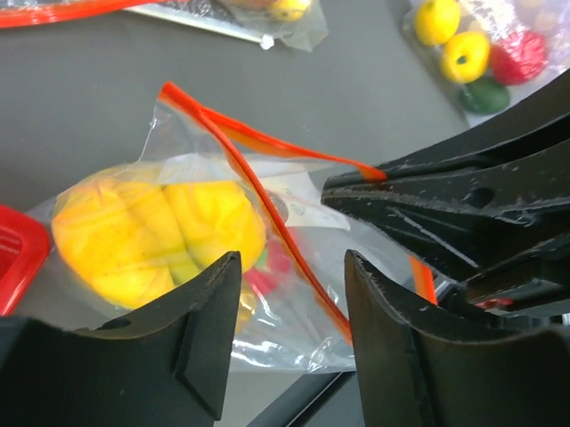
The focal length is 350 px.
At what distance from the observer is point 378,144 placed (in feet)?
1.631

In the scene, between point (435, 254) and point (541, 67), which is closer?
point (435, 254)

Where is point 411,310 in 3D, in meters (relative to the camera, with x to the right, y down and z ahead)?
(0.029, 0.023, 0.083)

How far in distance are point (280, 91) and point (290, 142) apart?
2.63 inches

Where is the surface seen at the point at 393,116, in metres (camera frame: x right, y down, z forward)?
(0.157, -0.148, 0.525)

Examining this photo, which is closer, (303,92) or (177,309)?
(177,309)

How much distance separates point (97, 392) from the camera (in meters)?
0.048

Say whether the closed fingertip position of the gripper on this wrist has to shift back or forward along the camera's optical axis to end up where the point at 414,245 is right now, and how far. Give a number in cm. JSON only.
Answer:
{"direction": "forward", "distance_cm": 2.2}

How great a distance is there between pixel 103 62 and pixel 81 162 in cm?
10.3

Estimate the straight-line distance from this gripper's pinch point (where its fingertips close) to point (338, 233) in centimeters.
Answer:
28.6

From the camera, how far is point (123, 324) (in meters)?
0.072

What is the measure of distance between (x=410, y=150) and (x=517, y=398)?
1.734ft

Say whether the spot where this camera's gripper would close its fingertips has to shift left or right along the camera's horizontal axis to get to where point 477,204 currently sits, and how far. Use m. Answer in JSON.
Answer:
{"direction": "right", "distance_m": 0.065}

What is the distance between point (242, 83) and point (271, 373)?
322 millimetres

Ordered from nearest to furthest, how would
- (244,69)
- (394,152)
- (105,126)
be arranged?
(105,126) → (244,69) → (394,152)

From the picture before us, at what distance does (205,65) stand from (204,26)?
1.58 inches

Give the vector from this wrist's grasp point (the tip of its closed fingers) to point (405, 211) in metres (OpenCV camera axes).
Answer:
(0.050, -0.020, 0.005)

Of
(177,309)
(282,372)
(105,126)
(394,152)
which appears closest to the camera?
(177,309)

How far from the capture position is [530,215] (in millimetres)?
113

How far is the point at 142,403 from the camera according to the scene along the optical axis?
60 millimetres

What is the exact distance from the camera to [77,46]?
32.1cm

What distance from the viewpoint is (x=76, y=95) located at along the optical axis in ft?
1.028

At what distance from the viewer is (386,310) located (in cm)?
8.2

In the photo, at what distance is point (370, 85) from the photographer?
1.681 feet

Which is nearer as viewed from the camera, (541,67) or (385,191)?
(385,191)

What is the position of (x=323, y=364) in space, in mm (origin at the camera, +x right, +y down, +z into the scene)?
(38, 167, 384)

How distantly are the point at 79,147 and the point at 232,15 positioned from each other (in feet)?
0.710
